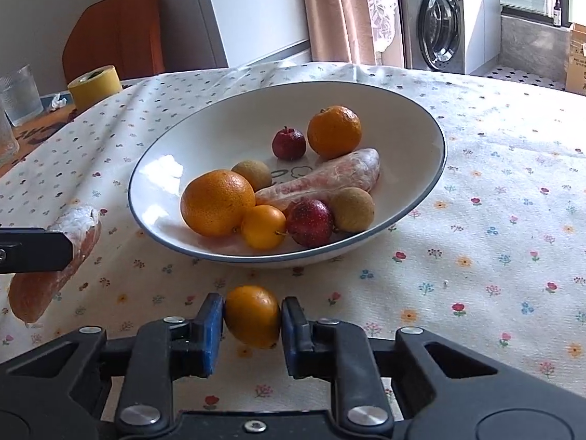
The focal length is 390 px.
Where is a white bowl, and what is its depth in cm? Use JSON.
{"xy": [236, 129], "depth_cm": 31.7}
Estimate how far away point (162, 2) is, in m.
1.042
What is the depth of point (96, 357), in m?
0.079
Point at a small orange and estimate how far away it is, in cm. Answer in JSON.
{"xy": [250, 309], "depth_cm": 12.2}
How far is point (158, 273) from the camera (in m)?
0.233
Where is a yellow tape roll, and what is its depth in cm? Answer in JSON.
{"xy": [97, 84], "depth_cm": 51.9}
